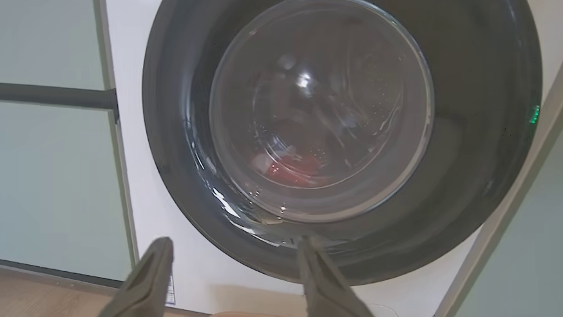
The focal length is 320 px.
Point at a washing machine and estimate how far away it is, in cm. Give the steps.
Position in the image: (330, 104)
Edges: (124, 166), (520, 166)
Apparent size = 520 - 124 = 396 px
True size ≈ 55.5 cm
Depth = focal length × true size / apparent size = 320 × 55.5 / 396 = 44.8 cm
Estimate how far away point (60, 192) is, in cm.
62.1
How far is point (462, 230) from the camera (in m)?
0.390
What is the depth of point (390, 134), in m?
0.448
